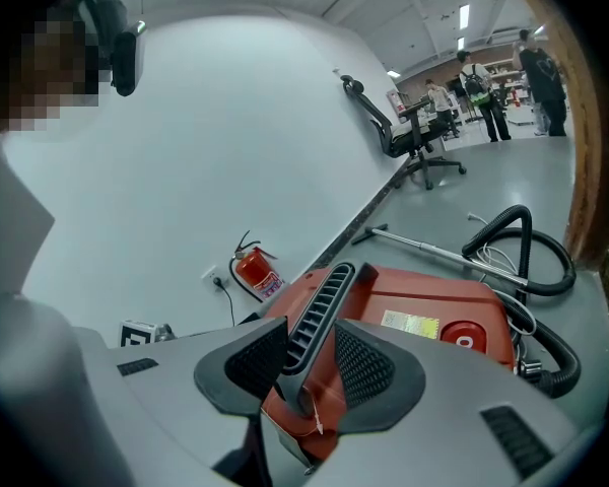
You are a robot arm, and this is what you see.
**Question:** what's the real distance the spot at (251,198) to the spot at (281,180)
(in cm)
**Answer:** ~19.7 centimeters

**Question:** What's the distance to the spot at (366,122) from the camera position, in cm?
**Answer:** ~116.7 centimeters

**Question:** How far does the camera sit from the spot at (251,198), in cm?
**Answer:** ~70.3 centimeters

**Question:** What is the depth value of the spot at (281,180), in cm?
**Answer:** ~78.0 centimeters

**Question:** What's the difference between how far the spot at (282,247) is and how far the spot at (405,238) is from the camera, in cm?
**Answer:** ~15.6 centimeters

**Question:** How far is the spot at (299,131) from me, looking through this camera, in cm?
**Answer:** ~81.6 centimeters

